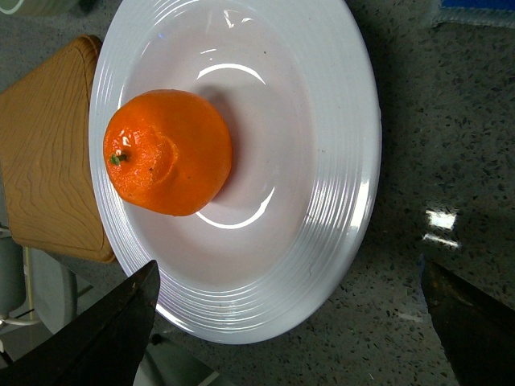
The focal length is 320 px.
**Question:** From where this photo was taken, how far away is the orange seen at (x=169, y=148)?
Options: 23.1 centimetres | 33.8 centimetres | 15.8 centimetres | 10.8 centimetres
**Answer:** 15.8 centimetres

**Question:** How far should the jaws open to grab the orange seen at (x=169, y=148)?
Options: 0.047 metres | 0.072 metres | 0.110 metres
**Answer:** 0.072 metres

